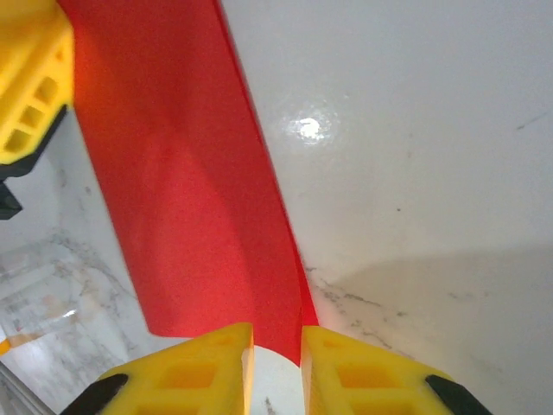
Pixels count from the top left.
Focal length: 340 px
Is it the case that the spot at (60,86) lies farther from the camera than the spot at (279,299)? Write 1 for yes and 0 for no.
1
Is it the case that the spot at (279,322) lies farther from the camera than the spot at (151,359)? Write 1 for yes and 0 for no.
1
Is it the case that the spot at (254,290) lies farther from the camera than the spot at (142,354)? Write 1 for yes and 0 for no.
0
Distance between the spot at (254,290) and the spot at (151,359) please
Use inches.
1.9 inches
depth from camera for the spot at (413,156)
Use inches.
2.8 inches
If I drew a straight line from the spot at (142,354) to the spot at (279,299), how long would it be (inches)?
4.9 inches
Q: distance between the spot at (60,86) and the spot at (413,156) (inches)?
5.4 inches
